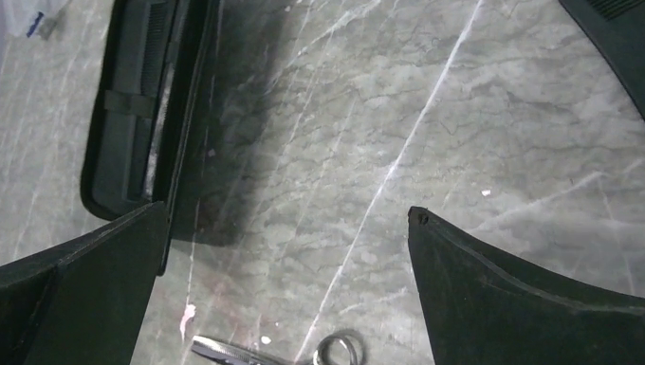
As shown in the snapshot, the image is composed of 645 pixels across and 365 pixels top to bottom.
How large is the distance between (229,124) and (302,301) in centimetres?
14.0

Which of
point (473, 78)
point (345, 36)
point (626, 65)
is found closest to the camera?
point (626, 65)

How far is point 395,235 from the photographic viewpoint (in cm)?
23.2

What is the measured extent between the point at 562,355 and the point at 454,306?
0.142 feet

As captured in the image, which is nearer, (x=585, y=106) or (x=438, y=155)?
(x=585, y=106)

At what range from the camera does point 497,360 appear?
0.277 ft

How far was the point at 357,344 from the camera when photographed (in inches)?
9.52

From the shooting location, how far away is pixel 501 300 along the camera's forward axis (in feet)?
0.270

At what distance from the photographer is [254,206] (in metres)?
0.291

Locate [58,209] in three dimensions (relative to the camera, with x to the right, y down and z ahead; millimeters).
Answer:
(-308, 32, 462)

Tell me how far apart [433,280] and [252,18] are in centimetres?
24.7

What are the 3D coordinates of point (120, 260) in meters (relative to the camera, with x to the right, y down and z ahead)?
(-0.055, 0.021, 0.111)

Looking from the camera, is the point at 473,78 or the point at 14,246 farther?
the point at 14,246

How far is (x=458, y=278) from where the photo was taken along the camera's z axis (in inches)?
4.07

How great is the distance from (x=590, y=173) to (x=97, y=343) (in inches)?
7.68

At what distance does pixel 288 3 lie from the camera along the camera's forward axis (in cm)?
28.0

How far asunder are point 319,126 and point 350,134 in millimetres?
24

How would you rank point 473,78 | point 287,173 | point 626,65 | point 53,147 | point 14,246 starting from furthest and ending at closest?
point 14,246
point 53,147
point 287,173
point 473,78
point 626,65

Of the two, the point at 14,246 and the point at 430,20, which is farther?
the point at 14,246

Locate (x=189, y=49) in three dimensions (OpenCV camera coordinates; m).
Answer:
(-0.082, -0.082, 0.245)

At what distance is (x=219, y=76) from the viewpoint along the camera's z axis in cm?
31.6

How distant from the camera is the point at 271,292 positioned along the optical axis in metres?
0.279

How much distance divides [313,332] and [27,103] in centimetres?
51.8
